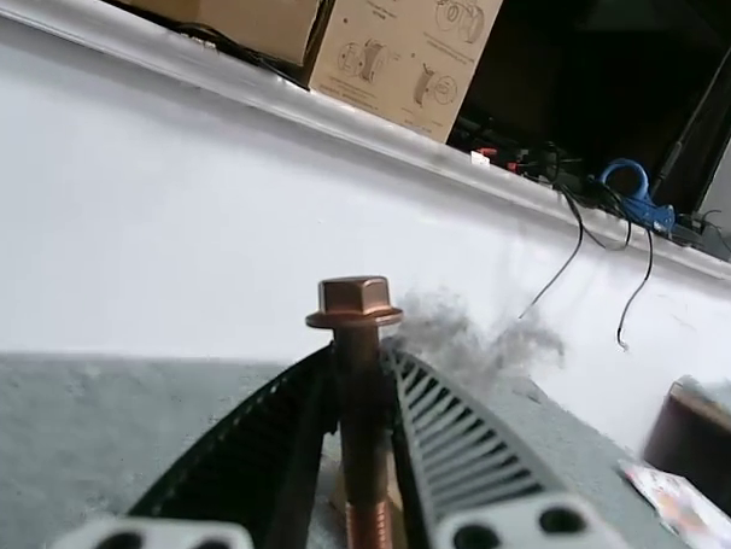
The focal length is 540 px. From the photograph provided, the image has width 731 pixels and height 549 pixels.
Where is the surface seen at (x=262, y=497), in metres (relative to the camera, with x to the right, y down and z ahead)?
(-0.016, 0.034, 0.083)

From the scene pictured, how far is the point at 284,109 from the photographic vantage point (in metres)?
0.444

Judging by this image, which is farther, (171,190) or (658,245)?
(658,245)

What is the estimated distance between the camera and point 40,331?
16.40 inches

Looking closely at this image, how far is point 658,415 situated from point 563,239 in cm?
59.9

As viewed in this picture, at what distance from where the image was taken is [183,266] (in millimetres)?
461

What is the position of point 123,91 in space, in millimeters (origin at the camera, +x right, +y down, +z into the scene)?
(-172, -130, 392)

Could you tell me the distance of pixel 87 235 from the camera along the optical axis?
411mm

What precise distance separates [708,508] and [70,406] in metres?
0.645

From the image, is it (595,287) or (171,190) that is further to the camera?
(595,287)

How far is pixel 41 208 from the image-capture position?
0.388 metres

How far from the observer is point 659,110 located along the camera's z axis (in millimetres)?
971

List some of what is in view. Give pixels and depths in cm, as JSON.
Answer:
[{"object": "copper bolt", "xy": [355, 352], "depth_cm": 12.5}]

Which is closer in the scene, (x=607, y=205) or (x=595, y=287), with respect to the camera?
(x=607, y=205)

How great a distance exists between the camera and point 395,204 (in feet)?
1.851

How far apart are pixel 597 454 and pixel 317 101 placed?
0.504 meters

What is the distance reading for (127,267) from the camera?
43.6 cm

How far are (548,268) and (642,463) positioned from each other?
268mm
